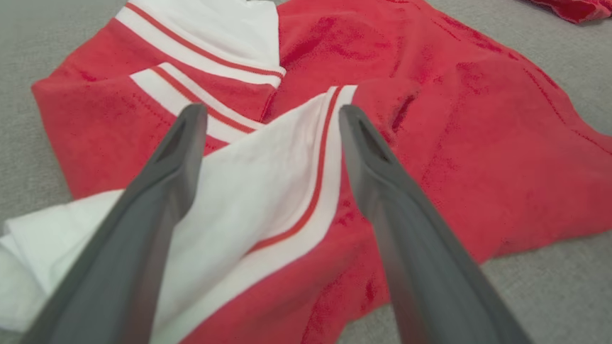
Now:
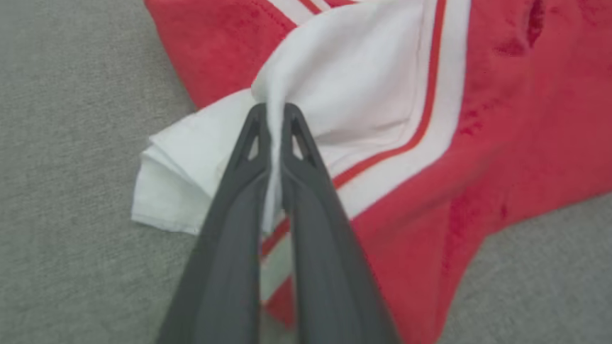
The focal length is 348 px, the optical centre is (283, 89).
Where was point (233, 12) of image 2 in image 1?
[110, 104]
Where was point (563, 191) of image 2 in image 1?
hidden
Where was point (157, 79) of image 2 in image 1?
[44, 166]
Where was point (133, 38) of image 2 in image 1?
[28, 122]
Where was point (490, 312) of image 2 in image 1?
out of view
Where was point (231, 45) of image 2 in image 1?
[108, 136]
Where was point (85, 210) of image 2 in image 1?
out of view
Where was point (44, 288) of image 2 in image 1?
out of view
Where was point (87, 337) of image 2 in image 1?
out of view
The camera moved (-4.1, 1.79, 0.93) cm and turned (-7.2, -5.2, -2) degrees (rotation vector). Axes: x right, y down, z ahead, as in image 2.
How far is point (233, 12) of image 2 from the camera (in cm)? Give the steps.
Same point in image 1: (110, 104)
Lens distortion: small
With the camera's turn undone = (110, 104) rotated by (7.2, 5.2, 2) degrees = (148, 55)
Disparity in x = 148 − 233 = -85 px
Pixels from centre = 148 − 283 = -135 px
Depth = (focal length × move right − pixels from centre × move ahead) / disparity = (348 × (-4.1) − (-135) × 0.93) / (-85) = (-1426.8 − (-125.55)) / (-85) = -1301.25 / (-85) = 15.3 cm
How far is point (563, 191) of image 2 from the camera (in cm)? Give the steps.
Same point in image 1: hidden, so can't triangulate
Estimated depth ≈ 14.6 cm
